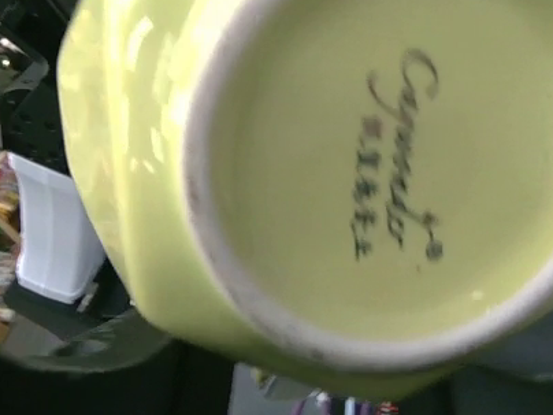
In this image, the depth of the spot at x=544, y=225 is roughly 5.9 centimeters.
Going straight from the spot at x=277, y=100 to the spot at x=282, y=139 covers 0.4 centimeters.
Along the camera's viewing axis, the spot at x=277, y=100 is 5.4 centimeters out.
